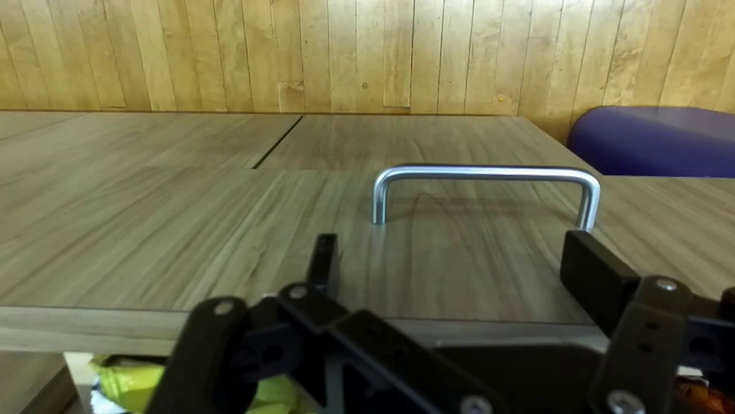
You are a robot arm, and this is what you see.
Q: Identify the one closer to the camera: the spot at (629, 138) or the spot at (247, 23).
A: the spot at (629, 138)
Q: The spot at (260, 347) from the spot at (594, 328), distance?
A: 0.114 metres
Q: How far back from the lens is the spot at (594, 328)?
A: 0.148 metres
Q: Which sits in front relative to the camera, the spot at (662, 87) or the spot at (260, 347)?
A: the spot at (260, 347)
Q: What's the z-distance of the spot at (595, 37) from the camera?
A: 0.812 metres
Q: i need the depth for the spot at (250, 356)
A: 0.113 metres
Q: For the log: distance between the spot at (250, 356) and the spot at (595, 37)?
A: 0.916 metres
